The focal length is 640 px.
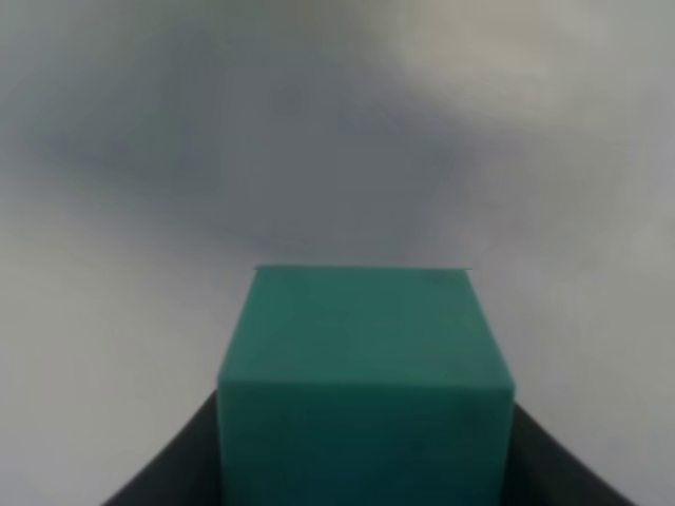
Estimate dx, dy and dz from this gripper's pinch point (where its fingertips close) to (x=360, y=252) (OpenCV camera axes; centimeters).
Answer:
(0.2, -3.2, 7.2)

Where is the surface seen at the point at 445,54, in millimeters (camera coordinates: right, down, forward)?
(27, -54, 171)

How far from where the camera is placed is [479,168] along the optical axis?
0.602ft

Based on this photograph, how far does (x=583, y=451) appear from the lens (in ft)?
0.741

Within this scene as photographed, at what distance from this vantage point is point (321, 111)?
17.8 centimetres

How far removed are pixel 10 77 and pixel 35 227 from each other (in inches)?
1.75

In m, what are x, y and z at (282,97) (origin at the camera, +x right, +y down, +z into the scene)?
(-0.017, -0.044, 0.177)

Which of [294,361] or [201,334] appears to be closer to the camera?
[294,361]

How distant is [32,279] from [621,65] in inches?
7.27

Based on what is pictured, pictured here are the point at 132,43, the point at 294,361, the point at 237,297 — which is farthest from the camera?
the point at 237,297

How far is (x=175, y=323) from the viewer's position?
0.686 ft

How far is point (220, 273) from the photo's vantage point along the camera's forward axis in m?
0.201

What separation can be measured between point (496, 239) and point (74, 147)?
126mm

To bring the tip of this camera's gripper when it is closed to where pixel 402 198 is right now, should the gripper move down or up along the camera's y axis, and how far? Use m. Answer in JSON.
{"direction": "up", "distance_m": 0.047}

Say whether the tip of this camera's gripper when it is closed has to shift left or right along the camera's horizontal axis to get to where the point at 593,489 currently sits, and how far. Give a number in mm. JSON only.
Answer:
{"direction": "right", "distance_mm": 30}

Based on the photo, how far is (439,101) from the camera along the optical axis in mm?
176

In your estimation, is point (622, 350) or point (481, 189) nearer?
point (481, 189)

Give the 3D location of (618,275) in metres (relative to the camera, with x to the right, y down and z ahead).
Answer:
(0.084, 0.006, 0.196)

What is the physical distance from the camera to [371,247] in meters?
0.195

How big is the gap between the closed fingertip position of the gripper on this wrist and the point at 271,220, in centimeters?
8.4

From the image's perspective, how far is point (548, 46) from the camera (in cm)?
17.0

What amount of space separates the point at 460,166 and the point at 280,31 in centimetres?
6.2

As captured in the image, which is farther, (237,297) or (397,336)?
(237,297)

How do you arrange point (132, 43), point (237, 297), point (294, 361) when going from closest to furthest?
point (294, 361)
point (132, 43)
point (237, 297)

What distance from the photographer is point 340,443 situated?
9.4 cm

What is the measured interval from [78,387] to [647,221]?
0.625 feet
